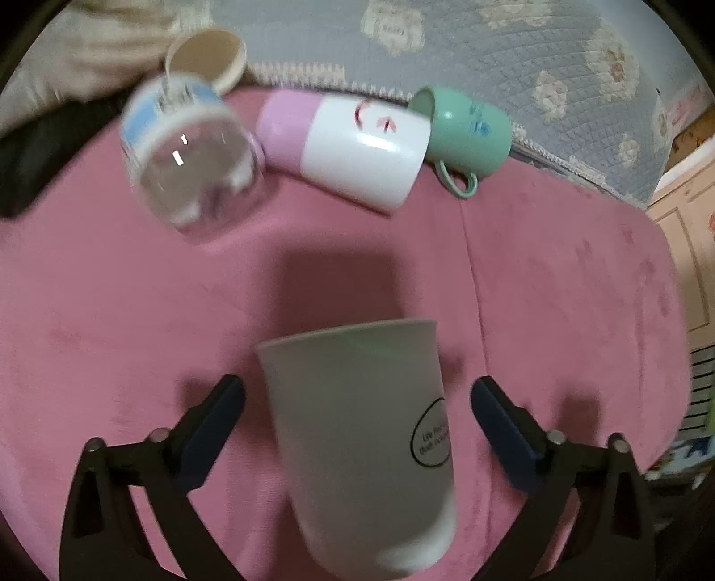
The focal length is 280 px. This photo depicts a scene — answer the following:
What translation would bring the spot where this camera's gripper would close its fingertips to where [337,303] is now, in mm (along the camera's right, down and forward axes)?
(-11, -32, 42)

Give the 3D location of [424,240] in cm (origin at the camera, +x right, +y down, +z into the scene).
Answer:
(5.6, -4.7, 21.6)

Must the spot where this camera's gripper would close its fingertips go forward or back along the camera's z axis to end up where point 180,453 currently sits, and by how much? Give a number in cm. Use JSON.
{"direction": "back", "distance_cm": 7.2}

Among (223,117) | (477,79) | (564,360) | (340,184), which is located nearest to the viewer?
(223,117)

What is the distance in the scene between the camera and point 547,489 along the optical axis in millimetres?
44

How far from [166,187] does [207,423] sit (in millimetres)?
123

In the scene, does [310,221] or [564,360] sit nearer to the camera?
[310,221]

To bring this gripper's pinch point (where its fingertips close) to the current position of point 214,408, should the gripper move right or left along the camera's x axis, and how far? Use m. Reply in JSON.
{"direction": "left", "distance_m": 0.050}

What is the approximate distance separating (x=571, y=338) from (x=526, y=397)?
0.087m

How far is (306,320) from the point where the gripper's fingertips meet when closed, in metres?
0.048

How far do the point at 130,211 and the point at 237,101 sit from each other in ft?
0.558

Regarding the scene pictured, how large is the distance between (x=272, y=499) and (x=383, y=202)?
19.9 centimetres

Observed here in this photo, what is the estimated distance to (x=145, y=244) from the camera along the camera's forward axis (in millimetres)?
139

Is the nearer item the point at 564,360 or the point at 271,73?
the point at 564,360

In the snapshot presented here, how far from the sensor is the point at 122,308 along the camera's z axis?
0.402 feet

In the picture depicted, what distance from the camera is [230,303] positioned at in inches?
5.88

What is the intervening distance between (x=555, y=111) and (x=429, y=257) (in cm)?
42.6

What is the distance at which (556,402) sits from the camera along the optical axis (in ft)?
0.631

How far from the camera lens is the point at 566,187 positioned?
0.339m

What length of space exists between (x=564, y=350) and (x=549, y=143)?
1.251 feet

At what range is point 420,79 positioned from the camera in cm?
27.8

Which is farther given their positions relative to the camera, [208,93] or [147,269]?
[147,269]

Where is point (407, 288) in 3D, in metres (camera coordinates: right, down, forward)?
(0.037, -0.007, 0.195)

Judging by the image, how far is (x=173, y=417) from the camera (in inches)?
4.56

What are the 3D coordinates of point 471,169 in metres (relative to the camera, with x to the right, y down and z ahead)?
(0.118, -0.132, 0.240)

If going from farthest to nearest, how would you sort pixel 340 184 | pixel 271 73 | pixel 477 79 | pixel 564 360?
1. pixel 477 79
2. pixel 271 73
3. pixel 564 360
4. pixel 340 184

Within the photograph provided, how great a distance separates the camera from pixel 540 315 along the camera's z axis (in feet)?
0.721
